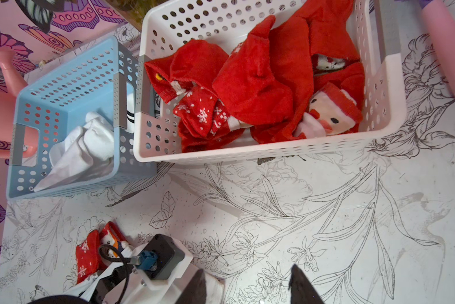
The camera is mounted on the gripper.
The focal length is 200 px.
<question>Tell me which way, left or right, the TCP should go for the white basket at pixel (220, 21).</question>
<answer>left</answer>
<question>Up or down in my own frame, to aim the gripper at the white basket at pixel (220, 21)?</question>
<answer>up</answer>
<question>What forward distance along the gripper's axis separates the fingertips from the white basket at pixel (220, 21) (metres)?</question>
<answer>0.290</answer>
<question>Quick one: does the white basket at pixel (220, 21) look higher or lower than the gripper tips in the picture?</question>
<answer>higher</answer>
